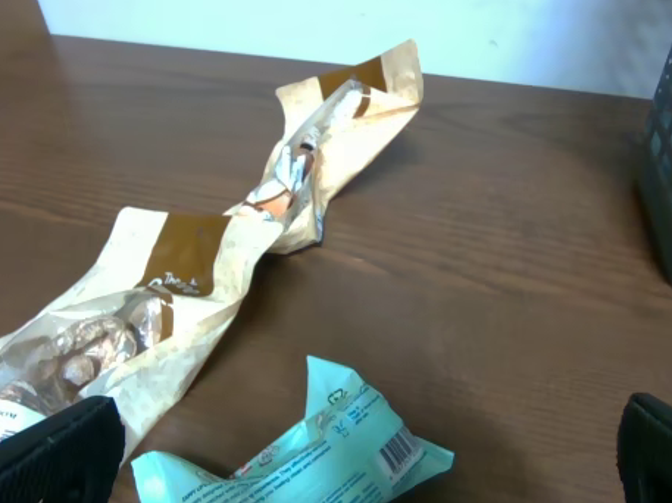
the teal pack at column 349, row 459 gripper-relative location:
0.2 centimetres to the right, 8.3 centimetres down, 6.4 centimetres forward
